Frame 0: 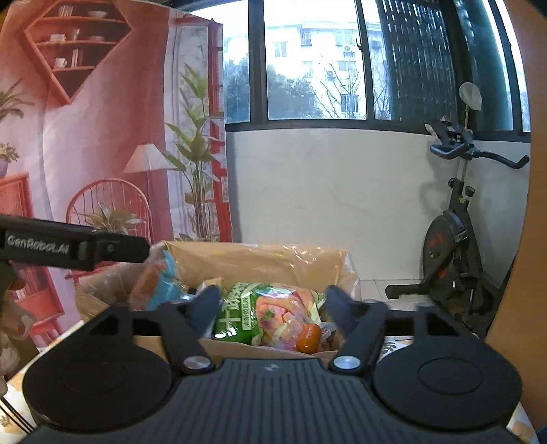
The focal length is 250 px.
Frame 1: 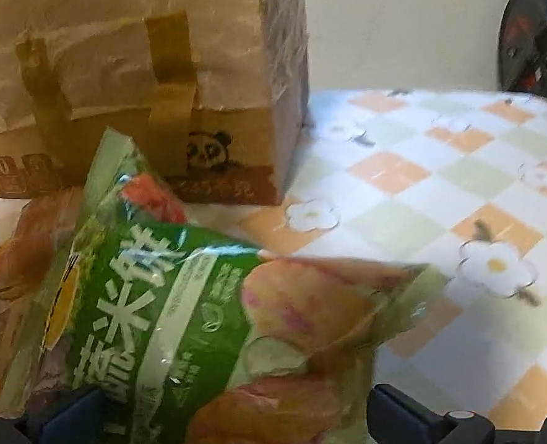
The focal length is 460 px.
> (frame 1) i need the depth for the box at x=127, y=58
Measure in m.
About 0.29 meters
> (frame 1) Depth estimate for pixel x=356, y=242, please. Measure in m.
About 0.32 meters
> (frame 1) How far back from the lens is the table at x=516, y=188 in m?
About 0.36 meters
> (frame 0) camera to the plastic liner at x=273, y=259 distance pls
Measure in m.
About 0.35 meters
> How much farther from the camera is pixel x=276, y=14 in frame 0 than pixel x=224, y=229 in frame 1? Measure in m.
1.01 meters
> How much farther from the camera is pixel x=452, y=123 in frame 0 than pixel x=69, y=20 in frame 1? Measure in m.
0.78 meters
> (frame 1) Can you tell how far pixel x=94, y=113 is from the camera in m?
About 0.32 meters
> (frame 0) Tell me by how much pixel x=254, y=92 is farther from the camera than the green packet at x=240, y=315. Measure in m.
About 1.30 meters
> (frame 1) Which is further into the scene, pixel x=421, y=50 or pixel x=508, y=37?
Pixel x=421, y=50
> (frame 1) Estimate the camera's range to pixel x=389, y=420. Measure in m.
About 0.11 meters
